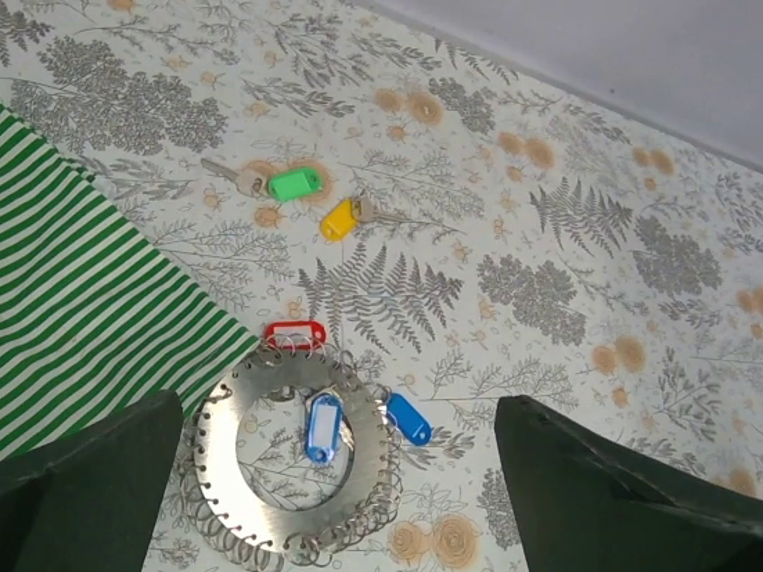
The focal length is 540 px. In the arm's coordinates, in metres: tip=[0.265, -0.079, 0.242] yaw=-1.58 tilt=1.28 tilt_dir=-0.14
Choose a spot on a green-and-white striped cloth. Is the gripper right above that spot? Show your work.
Green-and-white striped cloth: pixel (46, 315)
Going straight down, the gripper lands at: (198, 490)
Error right in the image: about -0.106 m
Error up in the image: about 0.100 m
Image right, in the arm's axes = (cos(yaw), sin(yaw)) = (cos(-1.58), sin(-1.58)) = (-0.009, -1.000)
Image up, in the arm's axes = (-sin(yaw), cos(yaw)) = (1.000, -0.009)
Move = error right * image right + error up * image up = -0.106 * (-0.009, -1.000) + 0.100 * (1.000, -0.009) = (0.101, 0.105) m
Goal = tip + move = (0.265, -0.079) + (0.101, 0.105) = (0.366, 0.026) m
Length of the move = sqrt(0.101^2 + 0.105^2) = 0.146 m
Lined up (within 0.02 m)? 0.146 >= 0.02, so no
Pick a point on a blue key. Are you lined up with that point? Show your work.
Blue key: pixel (403, 414)
Going straight down, the gripper lands at: (198, 490)
Error right in the image: about 0.148 m
Error up in the image: about 0.063 m
Image right, in the arm's axes = (cos(yaw), sin(yaw)) = (cos(-1.58), sin(-1.58)) = (-0.009, -1.000)
Image up, in the arm's axes = (-sin(yaw), cos(yaw)) = (1.000, -0.009)
Move = error right * image right + error up * image up = 0.148 * (-0.009, -1.000) + 0.063 * (1.000, -0.009) = (0.062, -0.149) m
Goal = tip + move = (0.265, -0.079) + (0.062, -0.149) = (0.327, -0.228) m
Length of the move = sqrt(0.062^2 + (-0.149)^2) = 0.161 m
Lined up (within 0.02 m)? 0.161 >= 0.02, so no
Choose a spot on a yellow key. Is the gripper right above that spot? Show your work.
Yellow key: pixel (335, 227)
Going straight down, the gripper lands at: (198, 490)
Error right in the image: about 0.089 m
Error up in the image: about 0.217 m
Image right, in the arm's axes = (cos(yaw), sin(yaw)) = (cos(-1.58), sin(-1.58)) = (-0.009, -1.000)
Image up, in the arm's axes = (-sin(yaw), cos(yaw)) = (1.000, -0.009)
Move = error right * image right + error up * image up = 0.089 * (-0.009, -1.000) + 0.217 * (1.000, -0.009) = (0.216, -0.091) m
Goal = tip + move = (0.265, -0.079) + (0.216, -0.091) = (0.481, -0.170) m
Length of the move = sqrt(0.216^2 + (-0.091)^2) = 0.234 m
Lined up (within 0.02 m)? 0.234 >= 0.02, so no
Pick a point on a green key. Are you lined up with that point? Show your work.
Green key: pixel (288, 186)
Going straight down, the gripper lands at: (198, 490)
Error right in the image: about 0.047 m
Error up in the image: about 0.244 m
Image right, in the arm's axes = (cos(yaw), sin(yaw)) = (cos(-1.58), sin(-1.58)) = (-0.009, -1.000)
Image up, in the arm's axes = (-sin(yaw), cos(yaw)) = (1.000, -0.009)
Move = error right * image right + error up * image up = 0.047 * (-0.009, -1.000) + 0.244 * (1.000, -0.009) = (0.244, -0.049) m
Goal = tip + move = (0.265, -0.079) + (0.244, -0.049) = (0.509, -0.128) m
Length of the move = sqrt(0.244^2 + (-0.049)^2) = 0.249 m
Lined up (within 0.02 m)? 0.249 >= 0.02, so no
